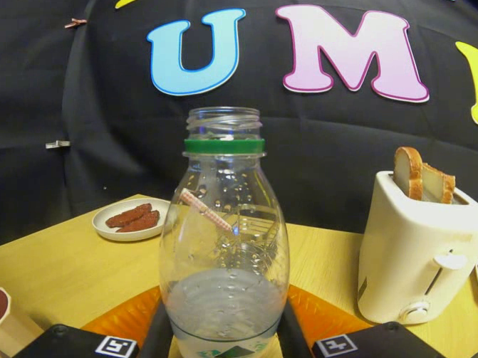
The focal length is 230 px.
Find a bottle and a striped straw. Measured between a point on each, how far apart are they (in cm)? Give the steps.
Bottle: pixel (224, 243), depth ≈ 8.8 cm
Striped straw: pixel (189, 197), depth ≈ 9.3 cm
Offset in the image plane ≈ 2.5 cm
Depth offset = 9.3 − 8.8 = 0.5 cm
Straight-line distance = √(offset in the image plane² + depth offset²) = √(2.5² + 0.5²) = 2.5 cm
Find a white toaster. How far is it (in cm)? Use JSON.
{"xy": [426, 236], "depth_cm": 13.9}
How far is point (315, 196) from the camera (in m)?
0.510
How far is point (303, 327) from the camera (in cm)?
8.8
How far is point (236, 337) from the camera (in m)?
0.088
